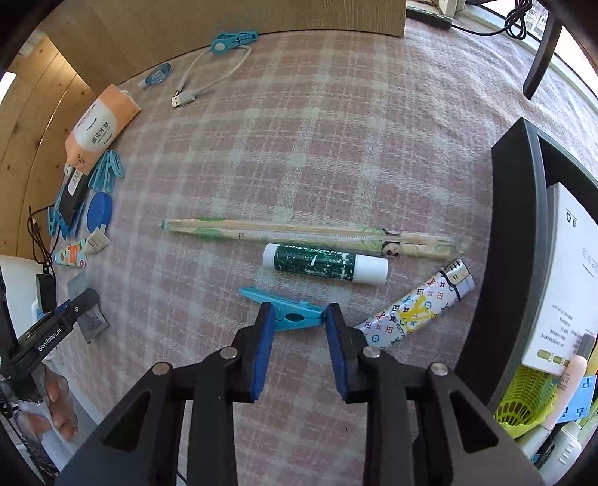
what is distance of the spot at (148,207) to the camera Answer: That's 17.2 cm.
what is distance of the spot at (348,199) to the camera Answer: That's 13.6 cm.
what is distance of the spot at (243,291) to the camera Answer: That's 13.9 cm.
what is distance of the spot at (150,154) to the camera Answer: That's 17.9 cm.
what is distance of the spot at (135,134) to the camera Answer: That's 19.1 cm.
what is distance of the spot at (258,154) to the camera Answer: That's 15.2 cm.
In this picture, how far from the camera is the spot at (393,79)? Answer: That's 13.5 cm.
